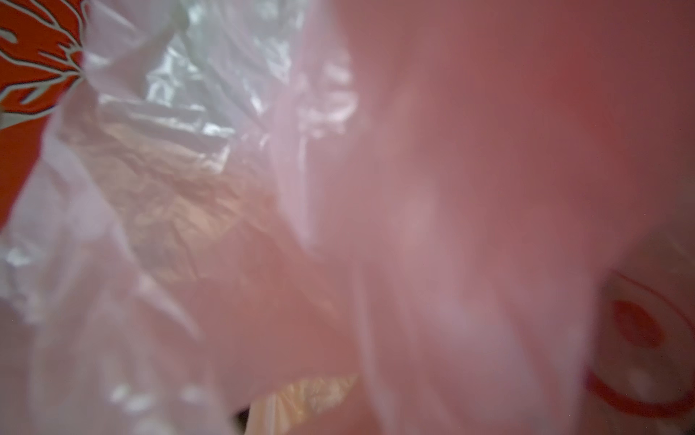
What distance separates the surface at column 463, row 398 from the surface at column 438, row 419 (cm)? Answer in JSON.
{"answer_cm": 2.3}
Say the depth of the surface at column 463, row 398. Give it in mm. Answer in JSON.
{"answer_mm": 63}
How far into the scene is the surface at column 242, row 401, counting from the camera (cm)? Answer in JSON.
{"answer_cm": 7.5}
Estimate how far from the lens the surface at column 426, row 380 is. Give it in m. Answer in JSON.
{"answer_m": 0.084}
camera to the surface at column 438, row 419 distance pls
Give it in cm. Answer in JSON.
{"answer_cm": 7.8}
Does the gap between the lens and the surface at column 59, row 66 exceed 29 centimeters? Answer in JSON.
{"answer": true}
